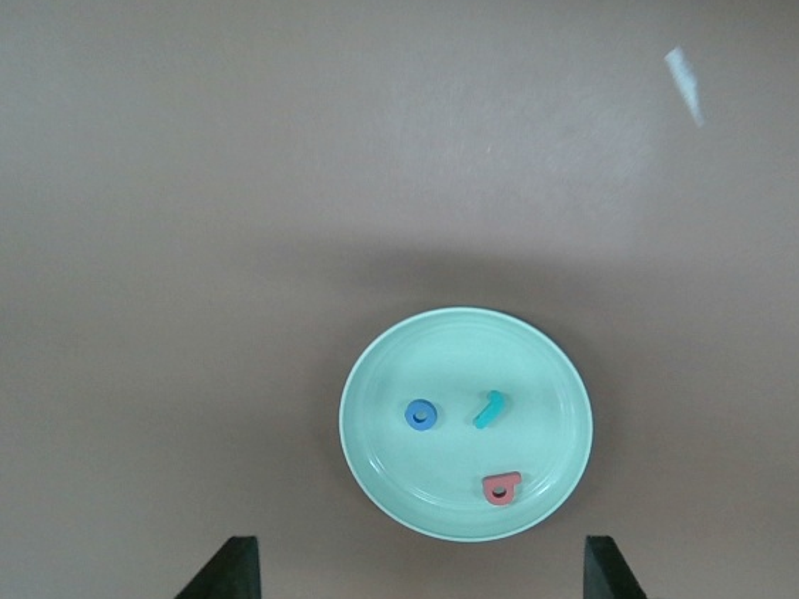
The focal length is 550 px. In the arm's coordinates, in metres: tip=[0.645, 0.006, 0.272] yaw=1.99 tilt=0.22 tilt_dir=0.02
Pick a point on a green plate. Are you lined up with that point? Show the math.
Green plate: pixel (446, 358)
Going straight down, the gripper lands at: (473, 321)
Error right in the image: about -0.022 m
Error up in the image: about -0.033 m
Image right, in the arm's axes = (cos(yaw), sin(yaw)) = (cos(1.99), sin(1.99)) = (-0.407, 0.913)
Image up, in the arm's axes = (-sin(yaw), cos(yaw)) = (-0.913, -0.407)
Move = error right * image right + error up * image up = -0.022 * (-0.407, 0.913) + (-0.033) * (-0.913, -0.407) = (0.039, -0.007) m
New position = tip + move = (0.645, 0.006) + (0.039, -0.007) = (0.684, -0.001) m
Distance to move = sqrt(0.039^2 + (-0.007)^2) = 0.040 m
Lined up (within 0.02 m)? 0.040 >= 0.02, so no
